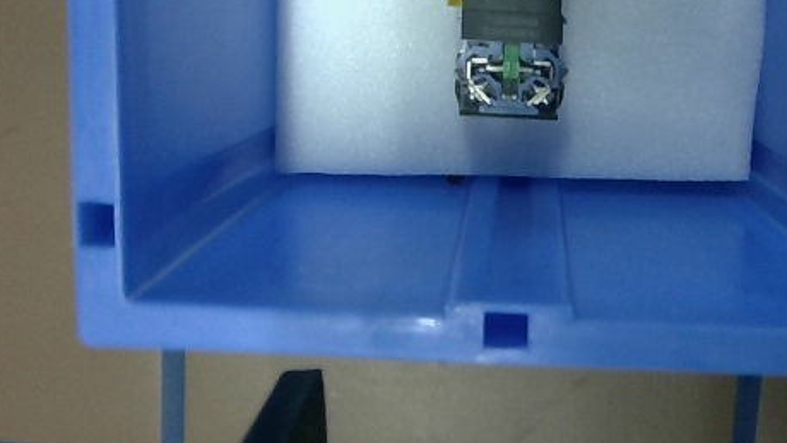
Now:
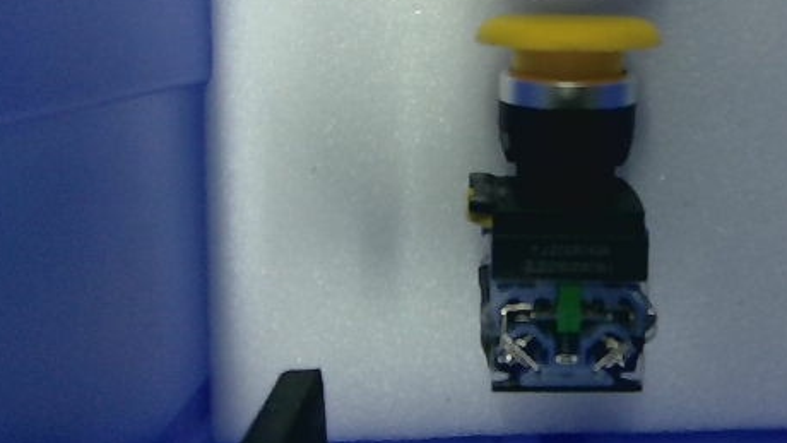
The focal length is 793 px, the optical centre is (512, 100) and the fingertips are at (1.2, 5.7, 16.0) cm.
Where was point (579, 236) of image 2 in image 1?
[518, 12]
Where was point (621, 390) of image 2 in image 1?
[543, 119]
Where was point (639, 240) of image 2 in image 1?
[556, 17]
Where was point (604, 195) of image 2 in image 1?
out of view
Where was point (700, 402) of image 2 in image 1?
[608, 157]
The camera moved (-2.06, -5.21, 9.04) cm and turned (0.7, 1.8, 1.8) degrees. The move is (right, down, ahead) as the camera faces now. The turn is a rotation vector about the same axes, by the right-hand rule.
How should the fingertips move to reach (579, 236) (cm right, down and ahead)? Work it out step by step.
Same point in image 1: (518, 12)
Lens distortion: small
Corrected for the turn = (518, 12) rotated by (-0.7, -1.8, -1.8) degrees = (490, 22)
Parallax in y = 22 - 236 = -214 px
Pixels from centre = 22 - 100 = -78 px
Depth = (focal length * move down - pixels from centre * move ahead) / parallax = (793 * (-5.21) - (-78) * 9.04) / (-214) = (-4131.53 - (-705.12)) / (-214) = -3426.41 / (-214) = 16.0 cm
Right of the camera = (x - centre x) * depth / focal length = (579 - 512) * 16.0 / 793 = 1.4 cm
Down from the camera = (y - centre y) * depth / focal length = (236 - 100) * 16.0 / 793 = 2.7 cm
Offset = (right, down, depth) - fingertips = (1.4, 2.7, 16.0) - (1.2, 5.7, 16.0) = (0.2, -3.0, 0.0) cm
Would closing now pinch that exact spot? no
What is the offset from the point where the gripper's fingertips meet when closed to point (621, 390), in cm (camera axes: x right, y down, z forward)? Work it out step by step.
Same point in image 1: (543, 119)
Lens distortion: small
Corrected for the turn = (543, 119) rotated by (-0.7, -1.8, -1.8) degrees = (519, 128)
Parallax in y = 128 - 390 = -262 px
Pixels from centre = 128 - 100 = 28 px
Depth = (focal length * move down - pixels from centre * move ahead) / parallax = (793 * (-5.21) - 28 * 9.04) / (-262) = (-4131.53 - 253.12) / (-262) = -4384.65 / (-262) = 16.7 cm
Right of the camera = (x - centre x) * depth / focal length = (621 - 512) * 16.7 / 793 = 2.3 cm
Down from the camera = (y - centre y) * depth / focal length = (390 - 100) * 16.7 / 793 = 6.1 cm
Offset = (right, down, depth) - fingertips = (2.3, 6.1, 16.7) - (1.2, 5.7, 16.0) = (1.1, 0.4, 0.7) cm
Would closing now pinch that exact spot? maybe
